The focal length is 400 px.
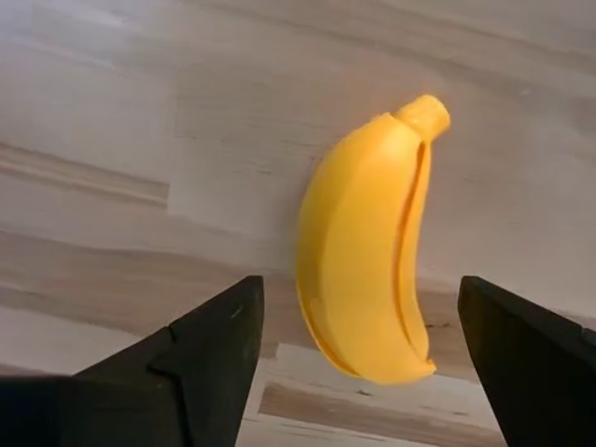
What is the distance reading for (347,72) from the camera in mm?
110

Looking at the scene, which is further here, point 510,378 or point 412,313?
point 412,313

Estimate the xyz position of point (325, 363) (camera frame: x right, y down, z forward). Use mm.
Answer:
(12, 57, 163)

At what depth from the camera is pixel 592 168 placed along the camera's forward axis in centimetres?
11.5

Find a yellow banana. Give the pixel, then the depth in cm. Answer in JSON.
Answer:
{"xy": [366, 260], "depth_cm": 10.3}

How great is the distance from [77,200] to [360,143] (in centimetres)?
9.8

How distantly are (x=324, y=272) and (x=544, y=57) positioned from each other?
0.271 ft

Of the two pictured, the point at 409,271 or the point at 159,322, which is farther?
the point at 159,322

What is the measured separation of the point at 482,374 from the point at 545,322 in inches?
0.92

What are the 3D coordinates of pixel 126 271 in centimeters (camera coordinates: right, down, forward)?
(-6.1, 1.7, 15.0)

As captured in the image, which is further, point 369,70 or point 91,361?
point 91,361

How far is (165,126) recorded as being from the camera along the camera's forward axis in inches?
4.84

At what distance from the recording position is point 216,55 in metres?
0.112

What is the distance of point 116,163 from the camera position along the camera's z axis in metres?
0.130

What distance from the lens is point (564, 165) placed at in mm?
116

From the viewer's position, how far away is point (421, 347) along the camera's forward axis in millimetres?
120

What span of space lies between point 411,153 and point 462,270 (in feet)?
0.200

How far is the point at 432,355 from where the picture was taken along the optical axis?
0.157 meters
